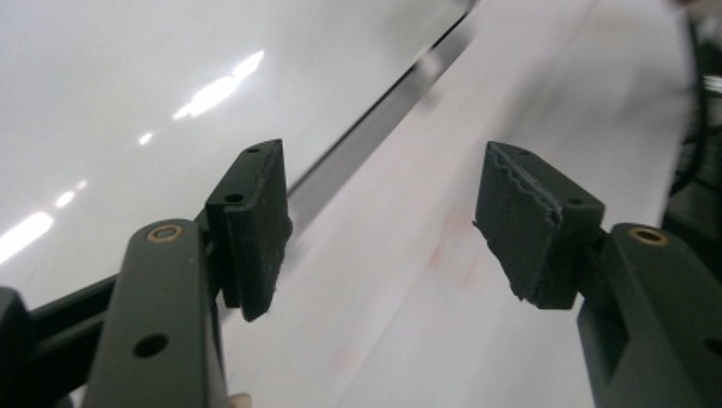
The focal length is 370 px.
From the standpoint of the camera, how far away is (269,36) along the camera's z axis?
8.60 inches

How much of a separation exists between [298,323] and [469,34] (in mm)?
313

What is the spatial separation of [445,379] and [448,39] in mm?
301

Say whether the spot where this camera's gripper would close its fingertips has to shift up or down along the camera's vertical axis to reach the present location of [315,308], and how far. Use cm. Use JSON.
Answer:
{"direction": "down", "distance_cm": 6.2}

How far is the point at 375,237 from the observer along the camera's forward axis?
230 millimetres

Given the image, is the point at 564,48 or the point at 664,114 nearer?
the point at 664,114

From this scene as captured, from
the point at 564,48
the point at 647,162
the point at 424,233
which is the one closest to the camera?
the point at 424,233

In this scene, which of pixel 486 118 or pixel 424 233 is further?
pixel 486 118

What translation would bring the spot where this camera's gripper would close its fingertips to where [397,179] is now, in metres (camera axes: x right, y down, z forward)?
(0.020, -0.013, 0.149)

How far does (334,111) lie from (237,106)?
0.194ft

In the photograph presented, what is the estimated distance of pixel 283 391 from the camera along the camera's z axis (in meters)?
0.18

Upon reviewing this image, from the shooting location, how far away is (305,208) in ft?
0.79

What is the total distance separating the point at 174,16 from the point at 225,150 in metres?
0.07

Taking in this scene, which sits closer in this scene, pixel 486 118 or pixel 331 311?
pixel 331 311

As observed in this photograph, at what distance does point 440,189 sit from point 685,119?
22.1cm

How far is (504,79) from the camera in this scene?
323 millimetres

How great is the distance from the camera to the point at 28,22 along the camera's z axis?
159 mm

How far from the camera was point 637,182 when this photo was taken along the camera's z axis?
25.7 cm

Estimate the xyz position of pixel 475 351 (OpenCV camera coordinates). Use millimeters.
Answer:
(60, 76, 191)

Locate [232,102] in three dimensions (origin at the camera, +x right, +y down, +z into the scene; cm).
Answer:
(-7.2, -5.7, 20.6)

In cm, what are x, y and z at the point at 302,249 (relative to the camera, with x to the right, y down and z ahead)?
(-3.6, 2.7, 22.4)

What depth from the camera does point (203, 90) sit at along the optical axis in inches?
7.83

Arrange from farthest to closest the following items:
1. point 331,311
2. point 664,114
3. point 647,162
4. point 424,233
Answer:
point 664,114, point 647,162, point 424,233, point 331,311

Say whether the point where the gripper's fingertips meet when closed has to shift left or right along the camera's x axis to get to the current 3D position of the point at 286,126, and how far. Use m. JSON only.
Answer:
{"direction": "left", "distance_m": 0.048}

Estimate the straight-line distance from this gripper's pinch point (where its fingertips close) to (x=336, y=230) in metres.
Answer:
0.13

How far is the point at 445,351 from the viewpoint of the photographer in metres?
0.19

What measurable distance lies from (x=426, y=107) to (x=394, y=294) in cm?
16.1
